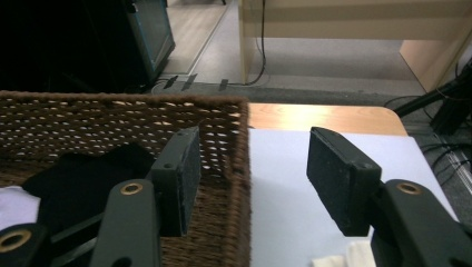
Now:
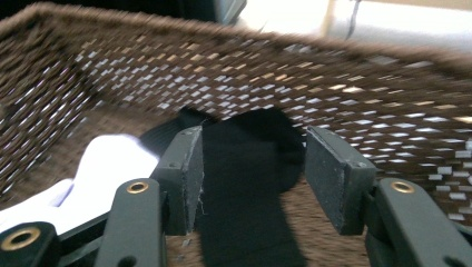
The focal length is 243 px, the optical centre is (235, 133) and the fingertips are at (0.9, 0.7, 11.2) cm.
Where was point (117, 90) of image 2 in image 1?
[8, 148]
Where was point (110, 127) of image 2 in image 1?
[2, 181]
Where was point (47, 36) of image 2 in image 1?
out of view
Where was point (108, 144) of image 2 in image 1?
out of view
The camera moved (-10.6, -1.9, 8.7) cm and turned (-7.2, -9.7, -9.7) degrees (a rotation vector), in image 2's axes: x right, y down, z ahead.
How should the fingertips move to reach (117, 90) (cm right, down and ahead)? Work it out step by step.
Match in image 1: (8, 148)
Lens distortion: small
With the camera's turn undone = (8, 148) rotated by (7.2, 9.7, 9.7) degrees = (76, 87)
Parallax in x = 76 - 117 = -41 px
Pixels from centre = 76 - 235 = -159 px
Depth = (focal length * move right - pixels from centre * move ahead) / parallax = (243 * (-10.6) - (-159) * 8.7) / (-41) = (-2575.8 - (-1383.3)) / (-41) = -1192.5 / (-41) = 29.1 cm
Right of the camera = (x - centre x) * depth / focal length = (117 - 235) * 29.1 / 243 = -14.1 cm
Down from the camera = (y - centre y) * depth / focal length = (90 - 133) * 29.1 / 243 = -5.1 cm
Offset = (right, down, depth) - fingertips = (-14.1, -5.1, 29.1) - (0.9, 0.7, 11.2) = (-15.0, -5.8, 17.9) cm
If I closed now, would that point be between the fingertips? no
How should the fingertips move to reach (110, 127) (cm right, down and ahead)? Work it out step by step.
Match in image 1: (2, 181)
Lens distortion: small
With the camera's turn undone = (2, 181) rotated by (7.2, 9.7, 9.7) degrees = (70, 115)
Parallax in x = 70 - 110 = -40 px
Pixels from centre = 70 - 235 = -165 px
Depth = (focal length * move right - pixels from centre * move ahead) / parallax = (243 * (-10.6) - (-165) * 8.7) / (-40) = (-2575.8 - (-1435.5)) / (-40) = -1140.3 / (-40) = 28.5 cm
Right of the camera = (x - centre x) * depth / focal length = (110 - 235) * 28.5 / 243 = -14.7 cm
Down from the camera = (y - centre y) * depth / focal length = (127 - 133) * 28.5 / 243 = -0.7 cm
Offset = (right, down, depth) - fingertips = (-14.7, -0.7, 28.5) - (0.9, 0.7, 11.2) = (-15.6, -1.4, 17.3) cm
If I closed now, would that point be between the fingertips? no
